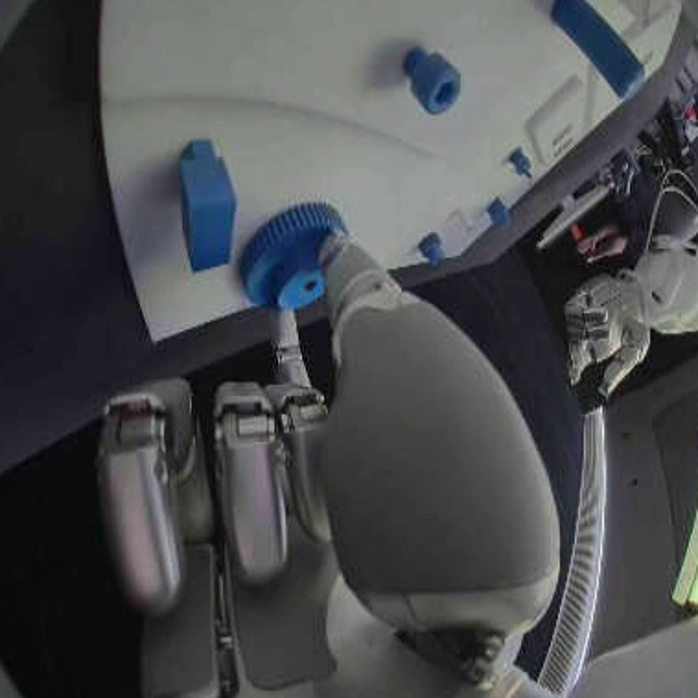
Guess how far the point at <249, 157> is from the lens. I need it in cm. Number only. 7.0
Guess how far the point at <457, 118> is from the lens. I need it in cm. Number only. 9.1
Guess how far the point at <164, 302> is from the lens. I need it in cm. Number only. 10.3
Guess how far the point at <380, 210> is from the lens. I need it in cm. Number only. 14.6
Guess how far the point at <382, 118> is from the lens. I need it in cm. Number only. 7.2
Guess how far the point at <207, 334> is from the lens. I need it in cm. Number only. 16.4
